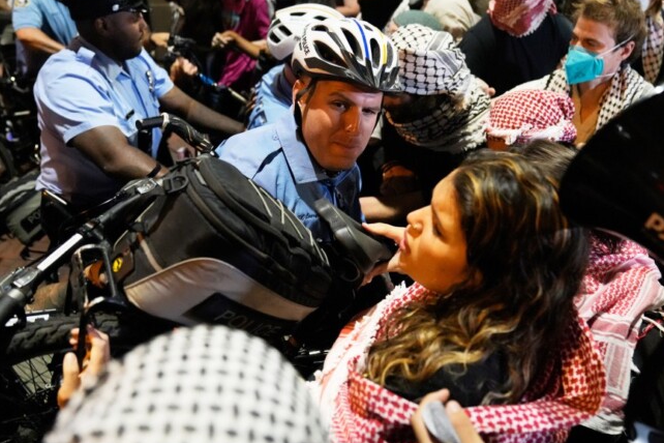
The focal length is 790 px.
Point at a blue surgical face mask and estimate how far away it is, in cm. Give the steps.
Pixel: (585, 64)
Edges: (566, 74), (628, 41)
Apparent span = √((628 − 566)² + (74 − 41)²) = 70 px
Actual span ≈ 19.8 cm
Depth = focal length × actual span / apparent span = 790 × 19.8 / 70 = 223.5 cm
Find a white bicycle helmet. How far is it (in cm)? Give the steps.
Pixel: (348, 54)
Edges: (297, 42), (398, 66)
Apparent span = √((398 − 297)² + (66 − 42)²) = 104 px
Actual span ≈ 23.4 cm
Depth = focal length × actual span / apparent span = 790 × 23.4 / 104 = 177.8 cm
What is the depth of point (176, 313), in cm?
146.7
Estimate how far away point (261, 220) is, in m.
1.434
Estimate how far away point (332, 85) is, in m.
1.750
